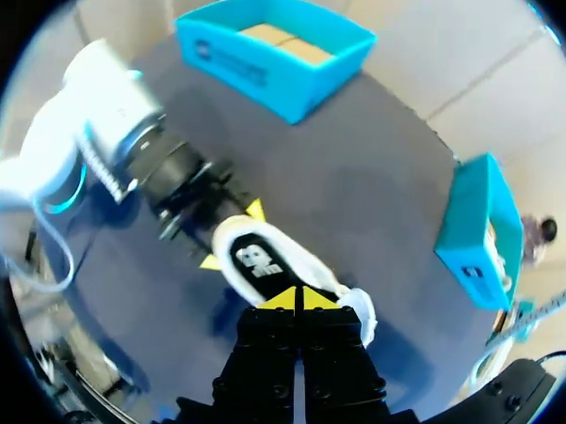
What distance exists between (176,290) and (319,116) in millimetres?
416

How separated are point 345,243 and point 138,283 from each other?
36.8cm

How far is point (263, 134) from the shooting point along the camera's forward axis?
34.1 cm

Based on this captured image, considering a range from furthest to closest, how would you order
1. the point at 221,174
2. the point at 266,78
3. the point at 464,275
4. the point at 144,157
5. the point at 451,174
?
the point at 451,174 > the point at 464,275 > the point at 266,78 > the point at 221,174 > the point at 144,157

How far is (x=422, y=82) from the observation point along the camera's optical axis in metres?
1.045

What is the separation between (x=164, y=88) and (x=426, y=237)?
0.688m

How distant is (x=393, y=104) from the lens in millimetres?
421

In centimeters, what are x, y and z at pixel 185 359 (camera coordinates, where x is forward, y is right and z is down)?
(24.2, -17.8, 25.3)

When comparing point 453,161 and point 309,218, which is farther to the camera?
point 453,161

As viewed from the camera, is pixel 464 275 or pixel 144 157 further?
pixel 464 275

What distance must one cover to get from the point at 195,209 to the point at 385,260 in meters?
0.348

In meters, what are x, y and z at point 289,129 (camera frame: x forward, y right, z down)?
(0.352, 0.010, -0.156)

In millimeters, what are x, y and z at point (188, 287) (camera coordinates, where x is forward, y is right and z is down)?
(273, -151, 117)

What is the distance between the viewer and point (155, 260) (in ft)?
0.891

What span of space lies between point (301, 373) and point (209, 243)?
0.280 meters

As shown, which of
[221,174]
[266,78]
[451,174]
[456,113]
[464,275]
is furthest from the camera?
[456,113]

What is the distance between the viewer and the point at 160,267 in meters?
0.271

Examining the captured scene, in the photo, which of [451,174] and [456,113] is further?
[456,113]

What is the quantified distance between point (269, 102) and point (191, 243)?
11.01 inches

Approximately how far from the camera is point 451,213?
1.162 feet

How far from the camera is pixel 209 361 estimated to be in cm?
25.0

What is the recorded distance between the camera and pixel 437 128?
132.1 cm

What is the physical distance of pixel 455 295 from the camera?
341 millimetres
